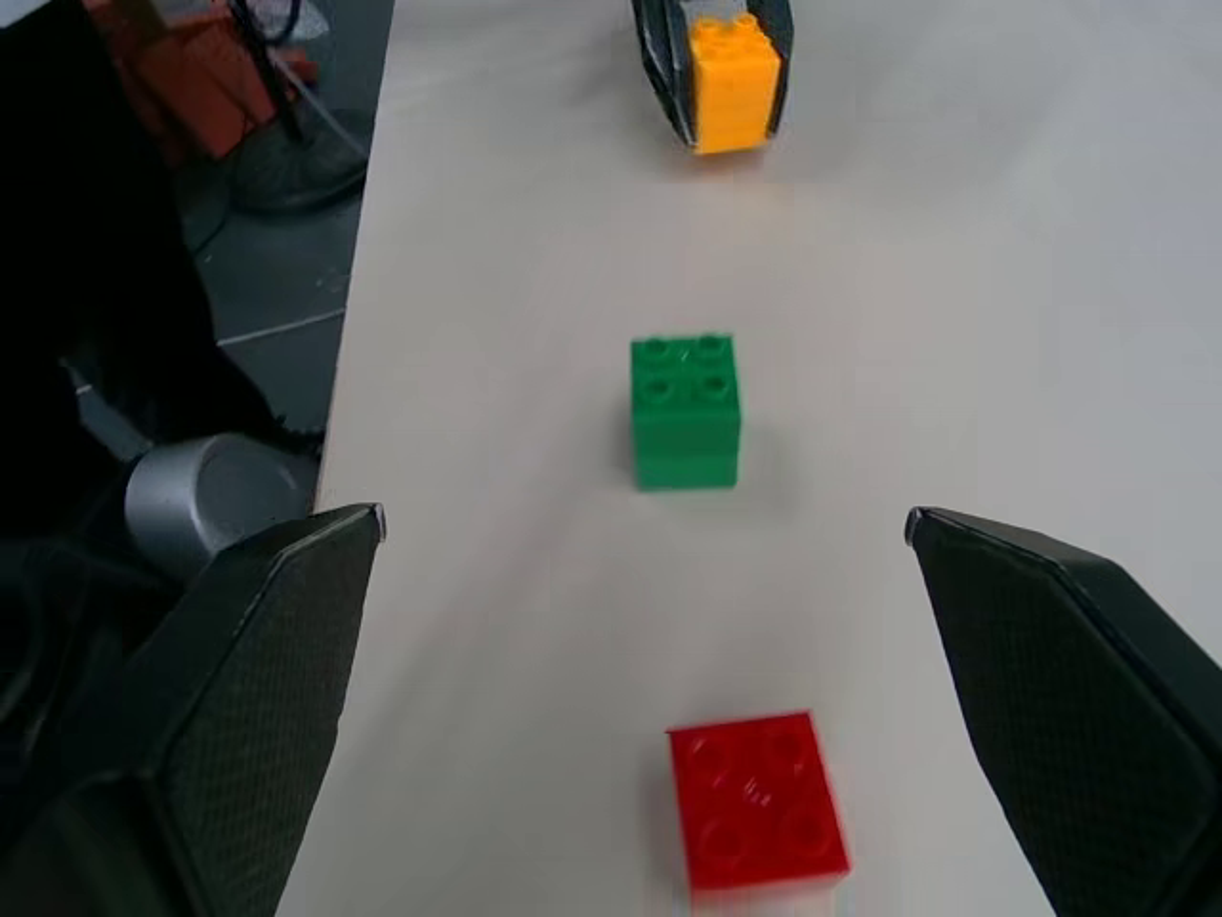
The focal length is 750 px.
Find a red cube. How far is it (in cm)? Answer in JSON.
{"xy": [757, 810], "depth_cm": 14.0}
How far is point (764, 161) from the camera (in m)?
0.33
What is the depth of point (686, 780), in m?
0.14
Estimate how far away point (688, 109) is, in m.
0.30
